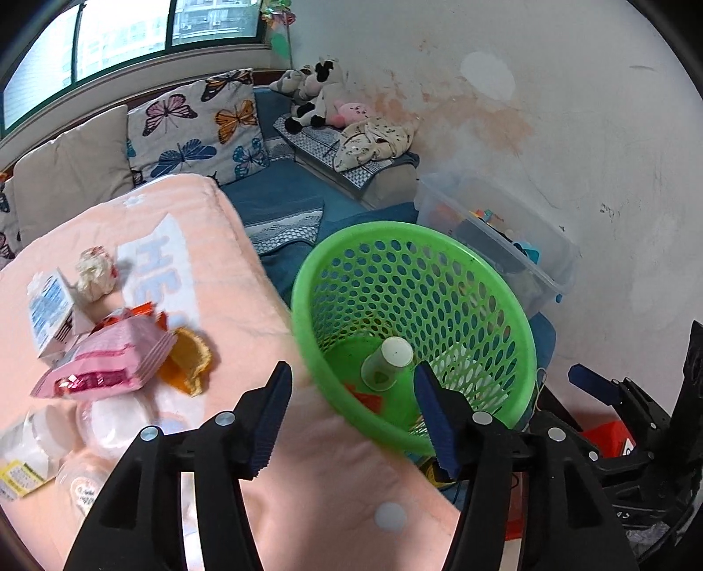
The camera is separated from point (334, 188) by 39.5 inches.
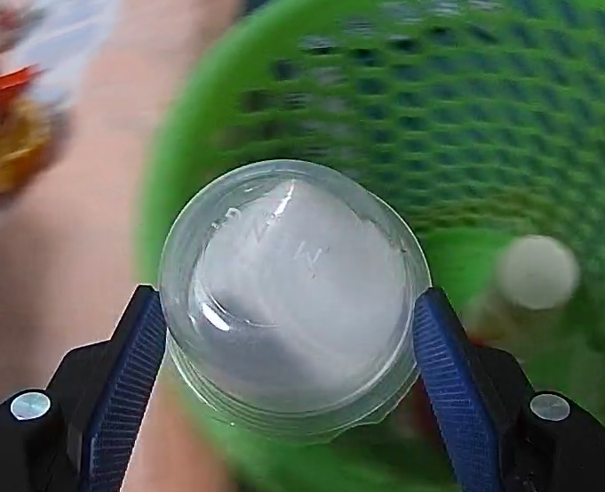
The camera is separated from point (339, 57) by 10.6 inches.
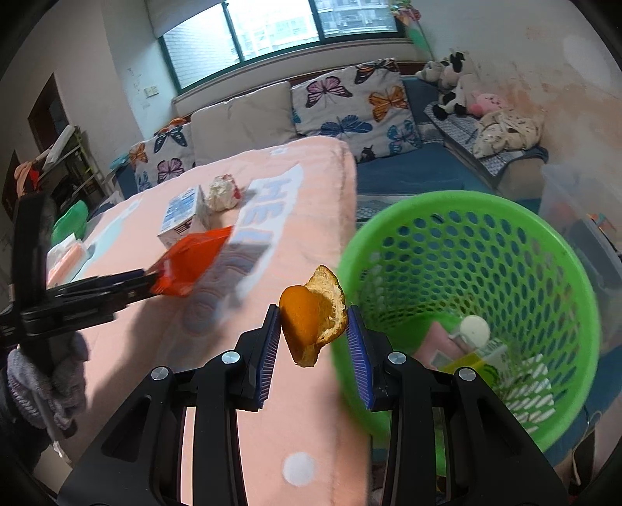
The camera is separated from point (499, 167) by 22.7 inches.
